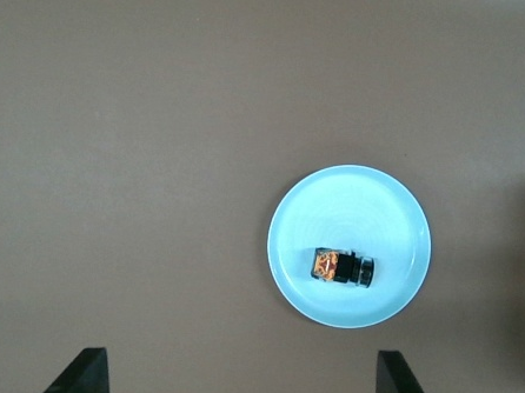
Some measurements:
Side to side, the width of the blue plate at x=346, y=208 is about 184 millimeters.
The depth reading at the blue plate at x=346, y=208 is 534 millimeters.
